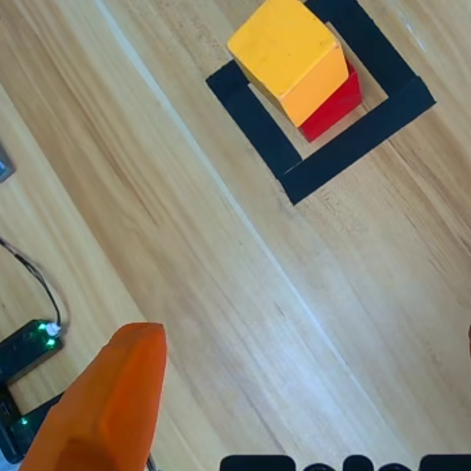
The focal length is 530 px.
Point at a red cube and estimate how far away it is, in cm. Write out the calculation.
Position in the image: (344, 100)
Edges: (310, 141), (358, 77)
Apparent size = sqrt((358 - 310)^2 + (141 - 77)^2) = 80 px
Actual size ≈ 4.6 cm
Depth = focal length * actual size / apparent size = 530 * 4.6 / 80 = 30.5 cm
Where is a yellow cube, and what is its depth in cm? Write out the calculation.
Position in the image: (285, 49)
Edges: (251, 17), (330, 95)
Apparent size = sqrt((330 - 251)^2 + (95 - 17)^2) = 111 px
Actual size ≈ 5.2 cm
Depth = focal length * actual size / apparent size = 530 * 5.2 / 111 = 24.8 cm
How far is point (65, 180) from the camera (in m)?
0.353
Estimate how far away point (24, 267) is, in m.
0.358
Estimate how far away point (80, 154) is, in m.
0.352
